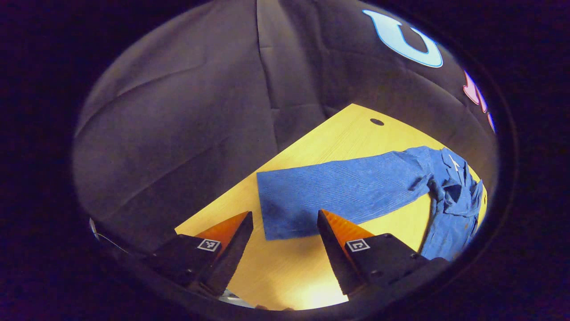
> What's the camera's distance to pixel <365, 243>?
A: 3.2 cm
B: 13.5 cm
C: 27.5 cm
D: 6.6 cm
D
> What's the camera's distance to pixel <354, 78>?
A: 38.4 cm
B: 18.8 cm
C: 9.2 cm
A
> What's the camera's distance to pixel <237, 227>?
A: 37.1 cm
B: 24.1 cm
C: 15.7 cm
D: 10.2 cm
D
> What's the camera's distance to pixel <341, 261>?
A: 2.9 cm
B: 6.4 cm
B
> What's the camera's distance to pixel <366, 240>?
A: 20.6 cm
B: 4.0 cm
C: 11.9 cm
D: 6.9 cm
D
